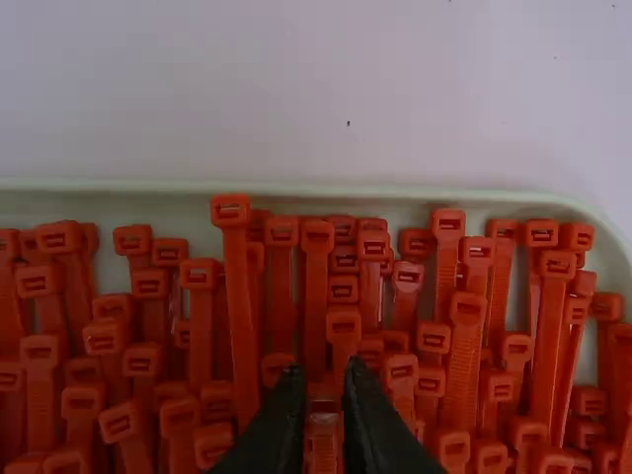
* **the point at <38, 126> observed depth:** 4.4 in
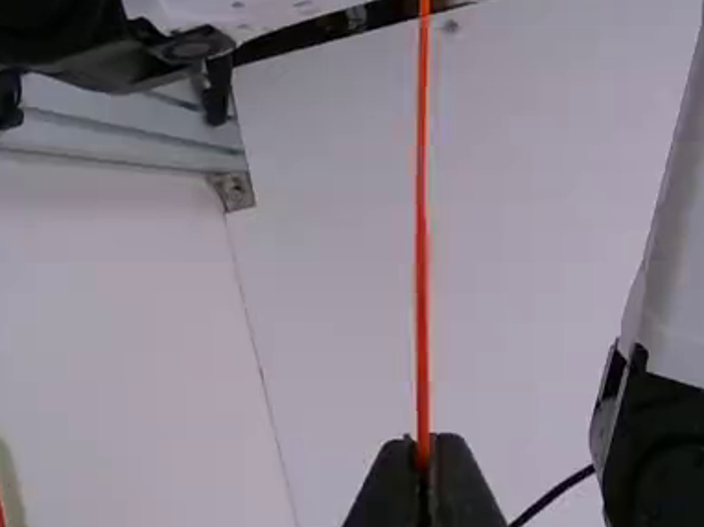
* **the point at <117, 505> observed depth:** 21.2 in
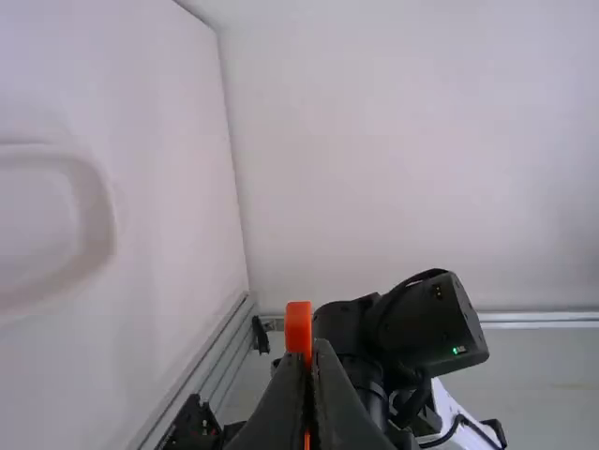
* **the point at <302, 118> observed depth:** 37.3 in
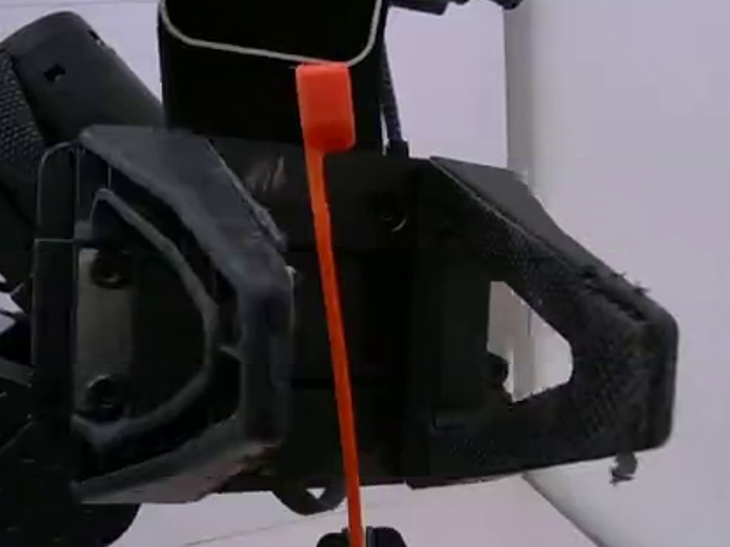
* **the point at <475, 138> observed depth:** 31.8 in
